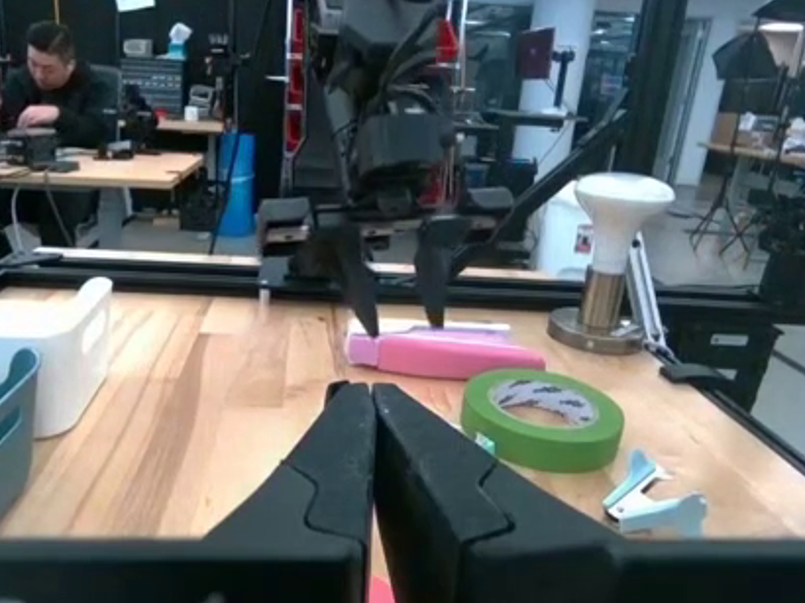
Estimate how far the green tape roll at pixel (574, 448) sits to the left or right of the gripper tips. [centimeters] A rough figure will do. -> 17 centimeters right
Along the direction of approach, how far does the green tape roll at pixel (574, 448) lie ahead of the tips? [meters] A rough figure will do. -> 0.29 meters
